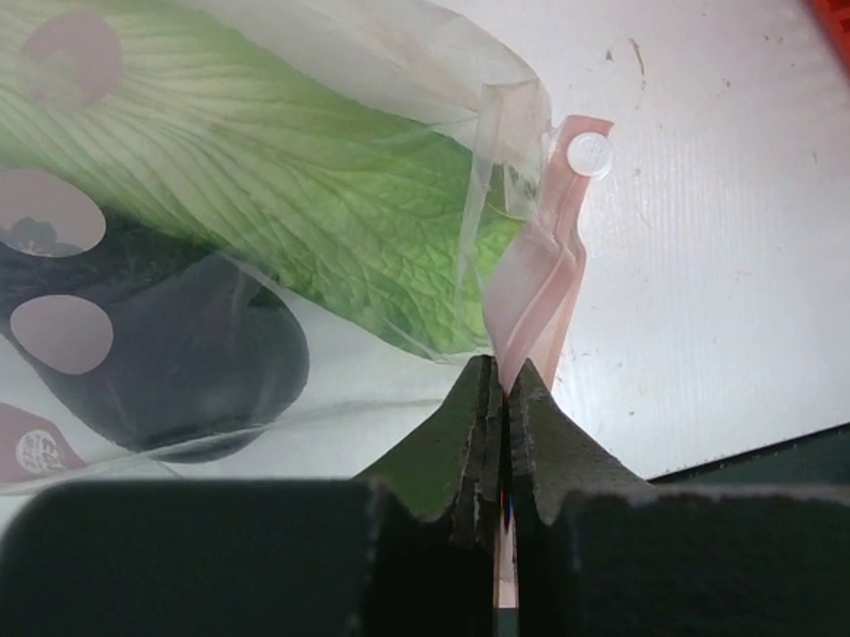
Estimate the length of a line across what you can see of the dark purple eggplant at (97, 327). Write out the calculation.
Physical size ≈ 8.0 cm
Opposite edges: (52, 391), (163, 235)
Size in the image = √((163 − 52)² + (391 − 235)²) = 191 px
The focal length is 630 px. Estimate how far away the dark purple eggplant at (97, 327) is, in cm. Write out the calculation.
Depth = focal length × physical size / size in the image = 630 × 8.0 / 191 = 26.4 cm
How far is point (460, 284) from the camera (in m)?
0.262
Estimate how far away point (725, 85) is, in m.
0.337
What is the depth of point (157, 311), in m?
0.263
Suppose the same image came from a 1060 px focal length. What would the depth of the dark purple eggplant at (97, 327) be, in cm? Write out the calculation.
Depth = focal length × physical size / size in the image = 1060 × 8.0 / 191 = 44.4 cm
